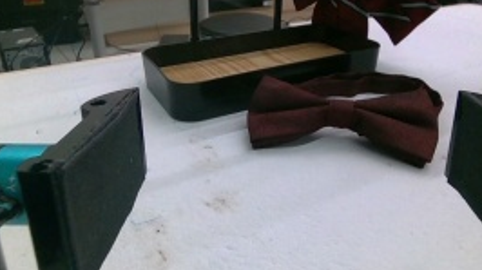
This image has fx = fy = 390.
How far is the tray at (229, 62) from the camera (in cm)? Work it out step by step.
Physical size ≈ 20.1 cm
Opposite edges: (148, 87), (378, 55)
Apparent size = √((378 - 148)² + (87 - 55)²) = 232 px
Depth = focal length · physical size / apparent size = 390 · 20.1 / 232 = 33.8 cm
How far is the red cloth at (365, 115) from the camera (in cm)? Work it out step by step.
Physical size ≈ 12.2 cm
Opposite edges: (251, 103), (436, 123)
Apparent size = √((436 - 251)² + (123 - 103)²) = 186 px
Depth = focal length · physical size / apparent size = 390 · 12.2 / 186 = 25.6 cm
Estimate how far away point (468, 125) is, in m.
0.083
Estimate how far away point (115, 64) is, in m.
0.396
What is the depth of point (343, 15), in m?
0.405
